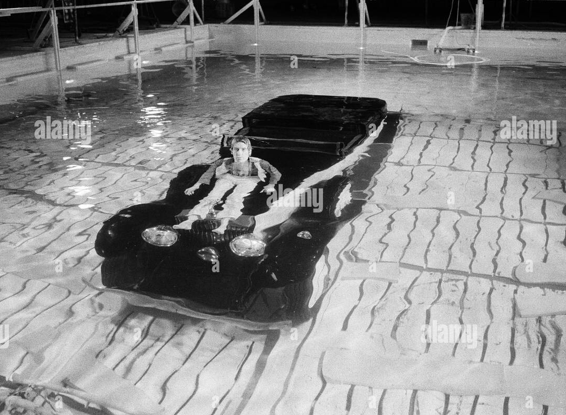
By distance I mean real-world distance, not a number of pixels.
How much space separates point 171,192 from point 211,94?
14.2ft

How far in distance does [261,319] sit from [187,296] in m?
0.38

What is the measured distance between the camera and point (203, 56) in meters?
12.3

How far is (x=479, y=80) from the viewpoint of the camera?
30.6ft

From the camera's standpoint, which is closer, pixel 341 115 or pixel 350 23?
pixel 341 115

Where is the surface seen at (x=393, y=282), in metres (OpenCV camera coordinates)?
(0.58, 0.40, 3.31)

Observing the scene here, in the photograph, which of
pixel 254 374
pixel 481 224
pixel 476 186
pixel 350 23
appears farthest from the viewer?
pixel 350 23

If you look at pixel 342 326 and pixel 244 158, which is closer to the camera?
pixel 342 326

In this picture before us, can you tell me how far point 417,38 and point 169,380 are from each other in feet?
40.8

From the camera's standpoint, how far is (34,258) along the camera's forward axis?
3.59 m

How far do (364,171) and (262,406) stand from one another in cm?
306

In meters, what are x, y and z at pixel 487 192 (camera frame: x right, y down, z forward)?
(1.51, -0.11, 4.65)

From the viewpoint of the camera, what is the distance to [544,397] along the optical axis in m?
2.38

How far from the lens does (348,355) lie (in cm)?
268

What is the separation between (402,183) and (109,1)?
54.0ft

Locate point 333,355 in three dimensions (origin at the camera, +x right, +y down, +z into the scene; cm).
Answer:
(21, 63, 268)

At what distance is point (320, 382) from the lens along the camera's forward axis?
8.22 feet

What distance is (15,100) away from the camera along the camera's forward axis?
26.6ft

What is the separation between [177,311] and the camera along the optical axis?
297cm

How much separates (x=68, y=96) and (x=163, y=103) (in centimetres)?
143

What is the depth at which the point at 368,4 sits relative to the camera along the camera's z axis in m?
19.2

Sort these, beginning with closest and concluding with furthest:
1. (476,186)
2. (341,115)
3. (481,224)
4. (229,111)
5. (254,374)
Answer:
(254,374), (481,224), (476,186), (341,115), (229,111)

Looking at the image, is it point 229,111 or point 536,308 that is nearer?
point 536,308
